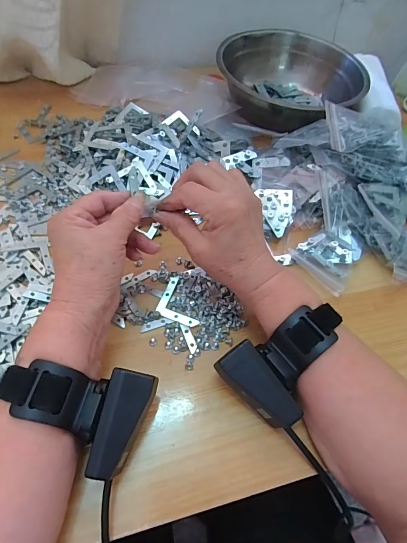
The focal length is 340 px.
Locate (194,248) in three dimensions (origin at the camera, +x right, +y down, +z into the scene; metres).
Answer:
(-0.007, -0.019, 0.278)

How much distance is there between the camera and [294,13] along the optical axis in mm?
585

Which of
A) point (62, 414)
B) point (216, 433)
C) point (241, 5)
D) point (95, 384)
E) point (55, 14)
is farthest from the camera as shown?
point (241, 5)

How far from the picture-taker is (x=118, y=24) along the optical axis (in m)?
0.51

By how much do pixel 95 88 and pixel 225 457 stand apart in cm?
52.8

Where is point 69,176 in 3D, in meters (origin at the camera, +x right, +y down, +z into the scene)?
(-0.158, -0.113, 0.405)

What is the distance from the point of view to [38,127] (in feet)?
1.53

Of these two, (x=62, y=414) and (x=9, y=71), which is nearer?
(x=62, y=414)

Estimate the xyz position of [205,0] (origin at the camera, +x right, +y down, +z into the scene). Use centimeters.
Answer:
(0.4, -45.3, 57.1)

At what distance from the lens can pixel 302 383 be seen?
0.26 m

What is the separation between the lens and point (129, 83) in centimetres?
52.5

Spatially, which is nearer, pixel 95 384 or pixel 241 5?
pixel 95 384

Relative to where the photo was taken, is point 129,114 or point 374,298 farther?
point 129,114

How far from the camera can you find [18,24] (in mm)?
403

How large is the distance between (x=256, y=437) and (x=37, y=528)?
15.7cm

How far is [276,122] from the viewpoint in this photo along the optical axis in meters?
0.48

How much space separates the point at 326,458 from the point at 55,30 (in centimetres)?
55.1

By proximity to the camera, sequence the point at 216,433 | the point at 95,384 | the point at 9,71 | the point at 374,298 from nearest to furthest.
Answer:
the point at 95,384 → the point at 216,433 → the point at 374,298 → the point at 9,71

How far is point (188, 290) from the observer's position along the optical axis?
33.8cm

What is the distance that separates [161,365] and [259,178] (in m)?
0.26

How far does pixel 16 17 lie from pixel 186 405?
0.47 metres

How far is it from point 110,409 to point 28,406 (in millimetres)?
51

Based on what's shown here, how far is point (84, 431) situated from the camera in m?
0.23
